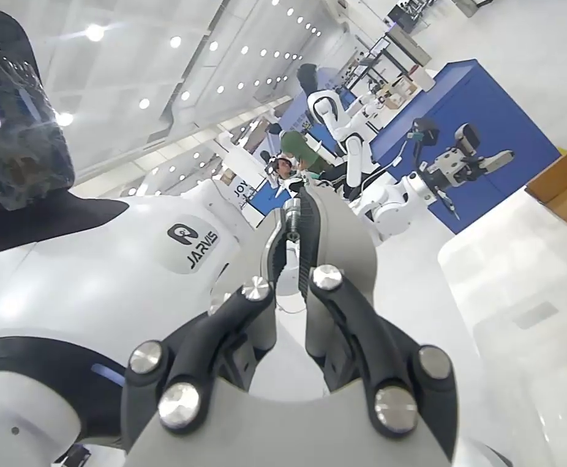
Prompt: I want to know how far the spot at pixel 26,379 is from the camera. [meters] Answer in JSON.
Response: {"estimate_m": 0.23}

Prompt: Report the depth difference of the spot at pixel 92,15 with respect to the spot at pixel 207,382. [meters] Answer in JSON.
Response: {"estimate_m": 3.09}

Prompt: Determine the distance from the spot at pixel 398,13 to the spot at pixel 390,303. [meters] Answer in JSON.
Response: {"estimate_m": 6.25}

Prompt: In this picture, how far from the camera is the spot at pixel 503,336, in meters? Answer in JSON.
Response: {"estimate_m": 0.51}

